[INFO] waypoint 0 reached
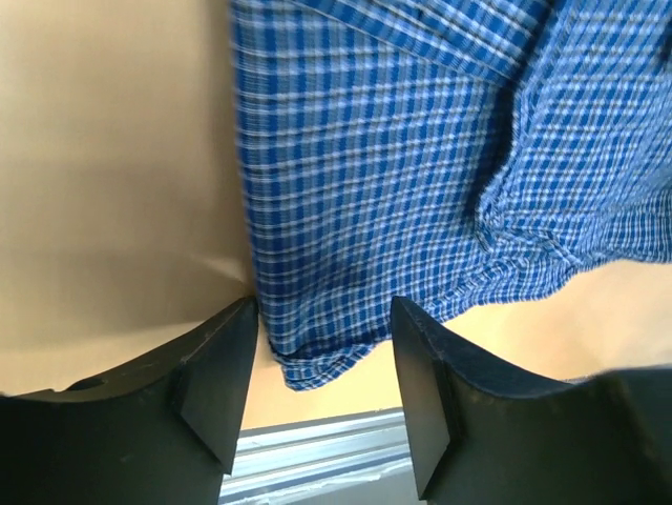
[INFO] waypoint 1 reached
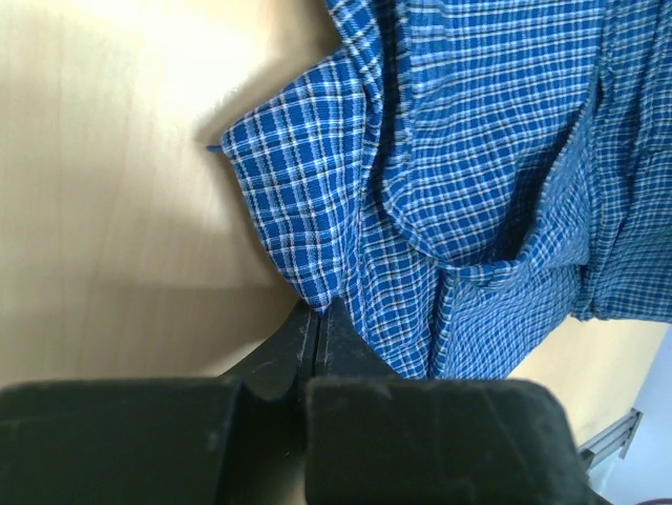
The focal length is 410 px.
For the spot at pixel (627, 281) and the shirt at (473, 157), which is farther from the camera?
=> The spot at pixel (627, 281)
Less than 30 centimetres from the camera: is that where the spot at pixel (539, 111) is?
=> Yes
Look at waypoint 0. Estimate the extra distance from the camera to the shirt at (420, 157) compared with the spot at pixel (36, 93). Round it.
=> 5 centimetres
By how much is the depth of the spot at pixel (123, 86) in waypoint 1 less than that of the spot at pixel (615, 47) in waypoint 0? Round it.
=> 3 centimetres
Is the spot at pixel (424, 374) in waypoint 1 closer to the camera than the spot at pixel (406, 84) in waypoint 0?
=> No
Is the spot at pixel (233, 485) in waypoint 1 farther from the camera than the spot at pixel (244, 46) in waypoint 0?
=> No
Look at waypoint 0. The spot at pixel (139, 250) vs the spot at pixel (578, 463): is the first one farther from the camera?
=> Yes
